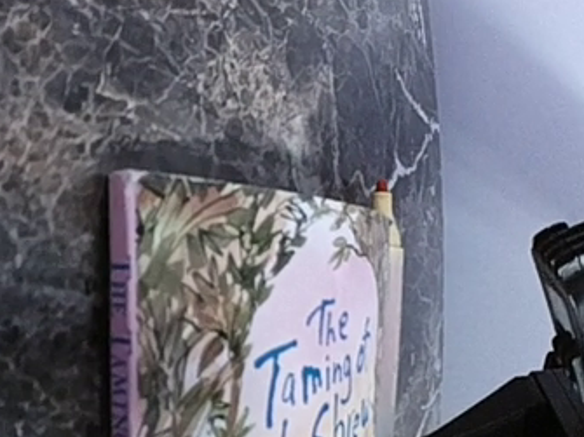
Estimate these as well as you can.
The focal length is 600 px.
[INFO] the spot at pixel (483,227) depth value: 0.465 m
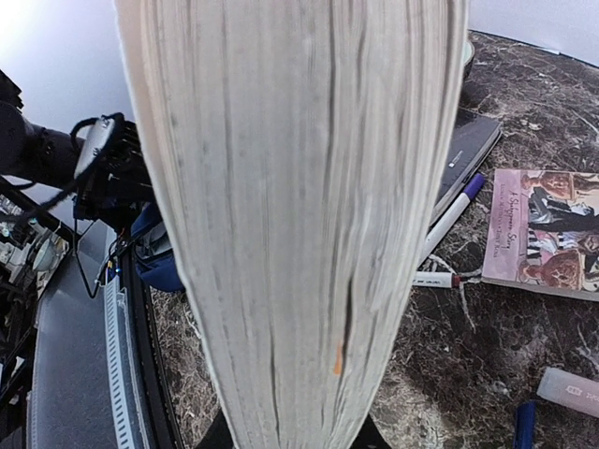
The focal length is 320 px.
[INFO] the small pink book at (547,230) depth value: 0.212 m
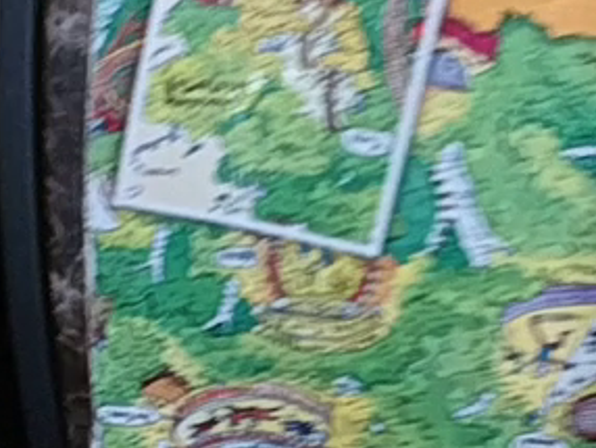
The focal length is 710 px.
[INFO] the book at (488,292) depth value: 0.099 m
